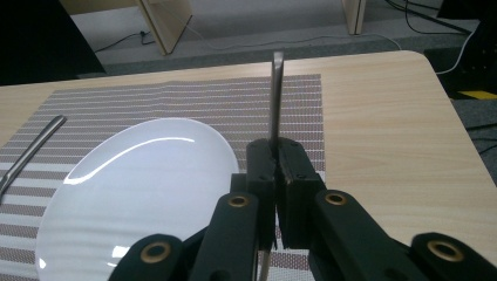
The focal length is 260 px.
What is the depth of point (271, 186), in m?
0.077
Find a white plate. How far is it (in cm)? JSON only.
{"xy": [142, 190], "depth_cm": 26.6}
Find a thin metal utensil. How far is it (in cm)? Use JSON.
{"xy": [58, 121], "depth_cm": 37.1}
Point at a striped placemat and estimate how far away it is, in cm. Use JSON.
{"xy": [226, 103], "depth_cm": 33.6}
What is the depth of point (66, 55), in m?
1.323
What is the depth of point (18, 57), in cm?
127.7
